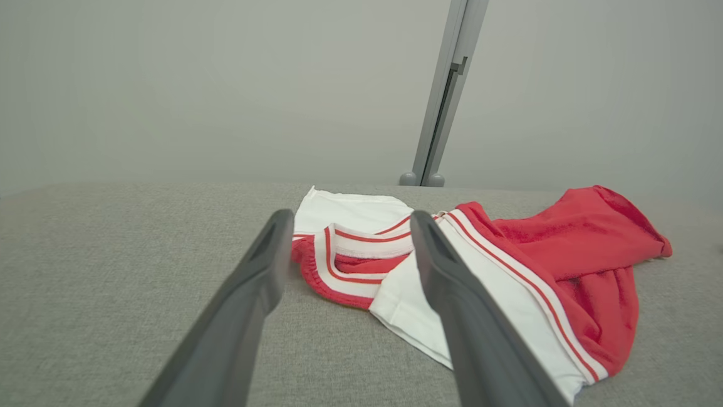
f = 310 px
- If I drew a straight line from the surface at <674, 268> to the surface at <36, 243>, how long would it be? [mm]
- About 636 mm apart.
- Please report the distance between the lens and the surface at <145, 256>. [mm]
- Approximately 259 mm.
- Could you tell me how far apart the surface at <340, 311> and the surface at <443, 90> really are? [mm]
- About 558 mm.
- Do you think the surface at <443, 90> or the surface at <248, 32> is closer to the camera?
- Going with the surface at <248, 32>.
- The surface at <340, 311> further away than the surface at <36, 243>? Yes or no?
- No.
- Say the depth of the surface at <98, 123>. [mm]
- Roughly 611 mm from the viewpoint.
